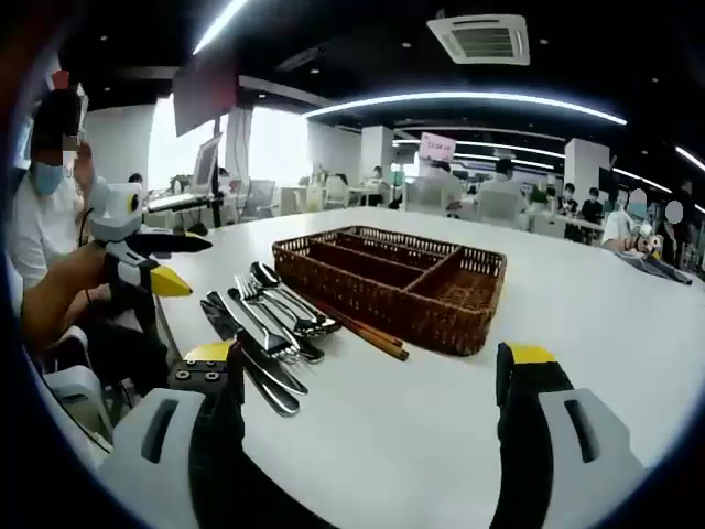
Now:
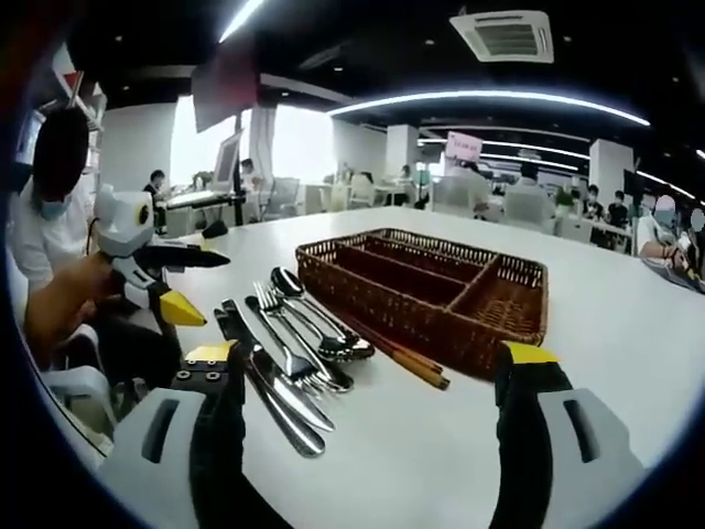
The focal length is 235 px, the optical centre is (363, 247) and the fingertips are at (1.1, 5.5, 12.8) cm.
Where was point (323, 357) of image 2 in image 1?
[297, 334]
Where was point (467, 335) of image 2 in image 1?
[423, 314]
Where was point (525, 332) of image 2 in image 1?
[477, 309]
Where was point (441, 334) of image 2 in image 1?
[400, 313]
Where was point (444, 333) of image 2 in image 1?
[403, 313]
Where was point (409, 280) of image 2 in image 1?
[375, 270]
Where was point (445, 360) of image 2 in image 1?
[404, 336]
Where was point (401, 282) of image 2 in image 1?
[368, 272]
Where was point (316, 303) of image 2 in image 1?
[291, 292]
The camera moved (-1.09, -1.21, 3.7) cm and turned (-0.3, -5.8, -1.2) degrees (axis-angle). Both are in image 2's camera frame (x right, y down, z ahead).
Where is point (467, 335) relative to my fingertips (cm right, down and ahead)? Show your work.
Match in image 1: (423, 314)
Lens distortion: too large to triangulate
Estimated depth ~ 18.2 cm
Right of the camera ~ 9.2 cm
Down from the camera ~ 7.8 cm
Offset = (right, down, depth) - fingertips = (9.2, 7.8, 18.2) - (1.1, 5.5, 12.8) = (8.1, 2.3, 5.4) cm
Would closing now pinch that exact spot? no
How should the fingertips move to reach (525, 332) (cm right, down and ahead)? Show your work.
Match in image 1: (477, 309)
Lens distortion: too large to triangulate
Estimated depth ~ 22.0 cm
Right of the camera ~ 19.7 cm
Down from the camera ~ 10.4 cm
Offset = (right, down, depth) - fingertips = (19.7, 10.4, 22.0) - (1.1, 5.5, 12.8) = (18.6, 4.9, 9.2) cm
Would closing now pinch that exact spot? no
